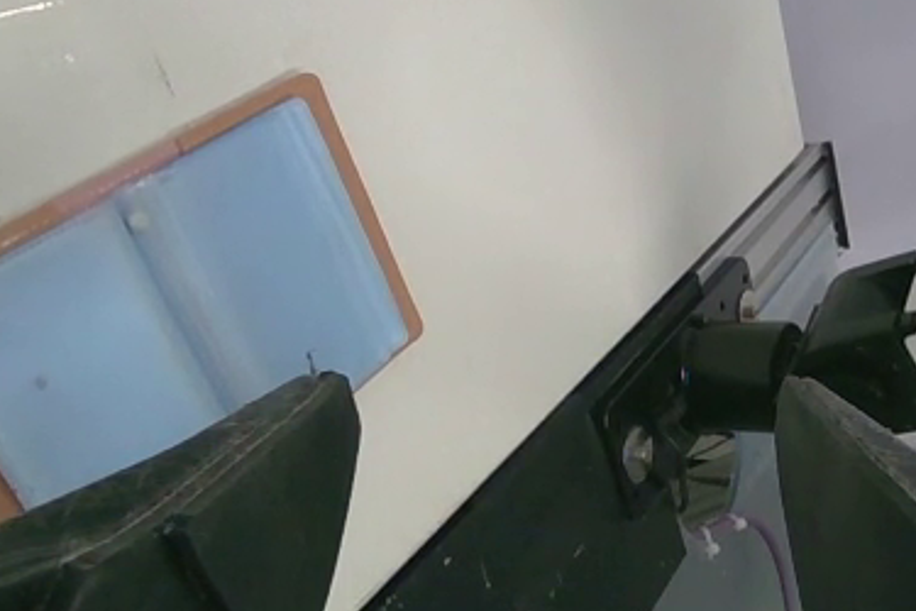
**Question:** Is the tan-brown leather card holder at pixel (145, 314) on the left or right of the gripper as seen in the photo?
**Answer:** left

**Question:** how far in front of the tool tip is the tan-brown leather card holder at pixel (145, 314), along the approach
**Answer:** 7.7 cm

